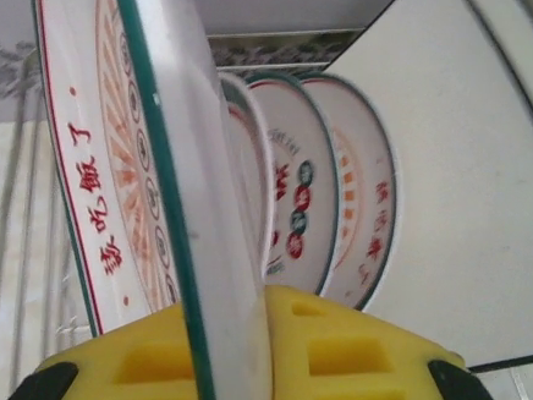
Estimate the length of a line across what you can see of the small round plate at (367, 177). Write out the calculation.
True span: about 13.5 cm
Edges: (342, 78), (366, 301)
Apparent span = sqrt((366 - 342)^2 + (301 - 78)^2) = 224 px
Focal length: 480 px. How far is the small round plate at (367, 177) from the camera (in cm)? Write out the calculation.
Distance from the camera = focal length * true span / apparent span = 480 * 13.5 / 224 = 28.9 cm
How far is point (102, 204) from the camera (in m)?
0.186
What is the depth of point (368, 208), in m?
0.285
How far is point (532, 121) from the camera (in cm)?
22.7
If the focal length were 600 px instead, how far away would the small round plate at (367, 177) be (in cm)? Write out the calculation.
Distance from the camera = focal length * true span / apparent span = 600 * 13.5 / 224 = 36.2 cm
